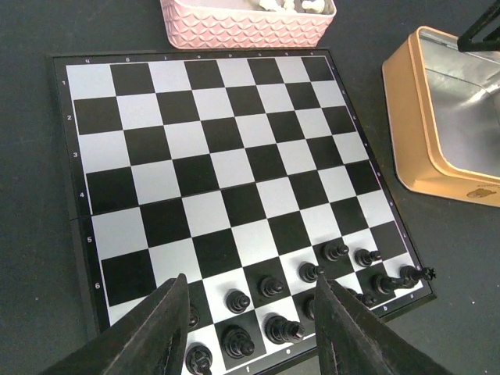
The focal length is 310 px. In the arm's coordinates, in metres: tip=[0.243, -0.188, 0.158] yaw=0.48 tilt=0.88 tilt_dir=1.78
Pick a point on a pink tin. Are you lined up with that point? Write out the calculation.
Pink tin: at (226, 25)
Spot straight below the gripper: (194, 306)
Error right in the image ≈ 0.006 m
Error up in the image ≈ 0.246 m
Image right, in the arm's axes = (cos(yaw), sin(yaw)) = (cos(0.48), sin(0.48)) = (0.887, 0.462)
Image up, in the arm's axes = (-sin(yaw), cos(yaw)) = (-0.462, 0.887)
Move = error right * image right + error up * image up = 0.006 * (0.887, 0.462) + 0.246 * (-0.462, 0.887) = (-0.108, 0.221) m
Target = tip + move = (0.243, -0.188) + (-0.108, 0.221) = (0.135, 0.033) m
Length of the move = sqrt((-0.108)^2 + 0.221^2) = 0.246 m
Lined up (within 0.02 m)? 0.246 >= 0.02, so no
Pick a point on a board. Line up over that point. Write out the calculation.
Board: at (219, 164)
Spot straight below the gripper: (194, 306)
Error right in the image ≈ 0.011 m
Error up in the image ≈ 0.110 m
Image right, in the arm's axes = (cos(yaw), sin(yaw)) = (cos(0.48), sin(0.48)) = (0.887, 0.462)
Image up, in the arm's axes = (-sin(yaw), cos(yaw)) = (-0.462, 0.887)
Move = error right * image right + error up * image up = 0.011 * (0.887, 0.462) + 0.110 * (-0.462, 0.887) = (-0.041, 0.103) m
Target = tip + move = (0.243, -0.188) + (-0.041, 0.103) = (0.202, -0.085) m
Length of the move = sqrt((-0.041)^2 + 0.103^2) = 0.111 m
Lined up to begin with (within 0.02 m)? 0.111 >= 0.02, so no
